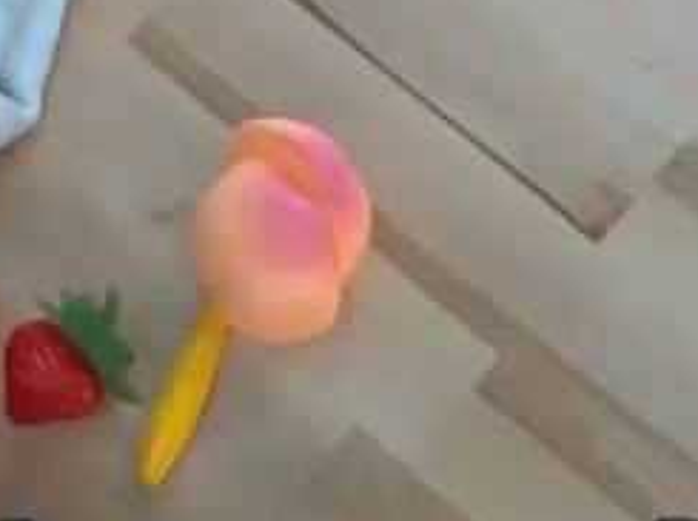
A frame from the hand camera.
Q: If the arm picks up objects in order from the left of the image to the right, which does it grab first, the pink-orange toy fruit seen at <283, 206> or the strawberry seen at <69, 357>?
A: the strawberry
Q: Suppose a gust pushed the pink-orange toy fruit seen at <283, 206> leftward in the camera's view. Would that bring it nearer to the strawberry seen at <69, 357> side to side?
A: yes
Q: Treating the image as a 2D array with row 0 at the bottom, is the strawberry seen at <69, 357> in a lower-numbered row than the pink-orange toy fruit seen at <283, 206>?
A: yes
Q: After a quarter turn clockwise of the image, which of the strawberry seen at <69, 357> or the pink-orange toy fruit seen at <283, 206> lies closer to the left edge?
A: the strawberry
